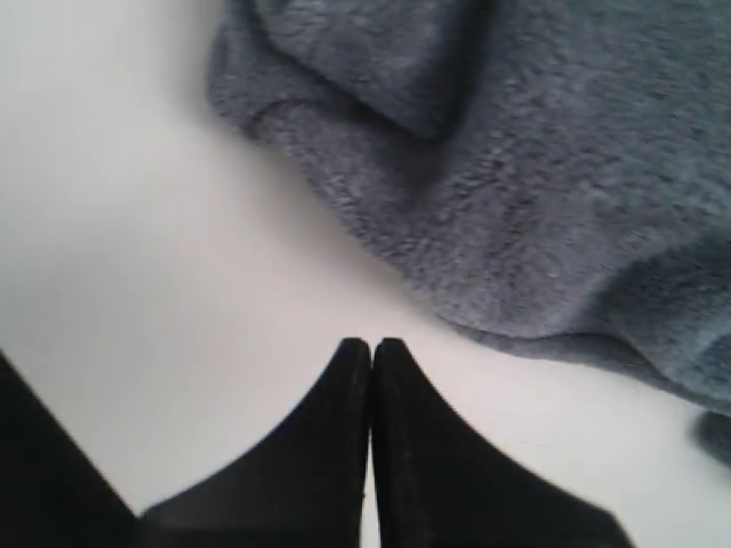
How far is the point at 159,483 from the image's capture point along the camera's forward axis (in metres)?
0.23

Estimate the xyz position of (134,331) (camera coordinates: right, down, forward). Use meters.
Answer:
(-0.093, 0.032, 0.229)

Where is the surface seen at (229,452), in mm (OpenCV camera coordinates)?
(-54, 80, 226)

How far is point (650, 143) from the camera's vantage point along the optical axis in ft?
0.44

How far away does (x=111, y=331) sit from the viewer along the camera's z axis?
0.753 ft

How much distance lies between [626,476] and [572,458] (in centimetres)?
2.1

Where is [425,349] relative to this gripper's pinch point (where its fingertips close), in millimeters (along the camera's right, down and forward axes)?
(22, 5, 101)

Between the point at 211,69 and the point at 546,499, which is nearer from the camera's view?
the point at 546,499

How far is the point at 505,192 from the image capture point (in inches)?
5.63

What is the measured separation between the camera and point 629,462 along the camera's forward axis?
217mm

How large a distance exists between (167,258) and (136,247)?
0.044ft

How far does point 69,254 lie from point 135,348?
0.155ft

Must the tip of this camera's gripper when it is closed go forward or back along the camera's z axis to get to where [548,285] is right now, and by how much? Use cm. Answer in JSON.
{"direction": "forward", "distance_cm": 5.1}

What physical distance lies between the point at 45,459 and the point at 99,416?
0.096 ft

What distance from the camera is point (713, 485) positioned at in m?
0.21

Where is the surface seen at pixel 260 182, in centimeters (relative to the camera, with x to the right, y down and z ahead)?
(-4.2, -2.8, 22.6)

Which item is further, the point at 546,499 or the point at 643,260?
the point at 643,260

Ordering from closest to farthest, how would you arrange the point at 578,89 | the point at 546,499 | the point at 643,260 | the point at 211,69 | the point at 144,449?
the point at 546,499 → the point at 578,89 → the point at 643,260 → the point at 211,69 → the point at 144,449

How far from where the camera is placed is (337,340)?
0.22 m

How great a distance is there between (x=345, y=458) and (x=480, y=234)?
94 millimetres

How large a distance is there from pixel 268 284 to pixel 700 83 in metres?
0.16

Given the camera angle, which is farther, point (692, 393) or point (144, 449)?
point (144, 449)

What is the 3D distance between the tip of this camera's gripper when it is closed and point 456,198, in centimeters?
6.0

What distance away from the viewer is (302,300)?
8.84 inches

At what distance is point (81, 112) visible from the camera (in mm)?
232

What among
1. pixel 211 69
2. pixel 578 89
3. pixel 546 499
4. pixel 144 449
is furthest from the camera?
pixel 144 449

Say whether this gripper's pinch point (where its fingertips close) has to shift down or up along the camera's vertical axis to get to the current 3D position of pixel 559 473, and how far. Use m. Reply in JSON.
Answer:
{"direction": "down", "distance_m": 0.051}
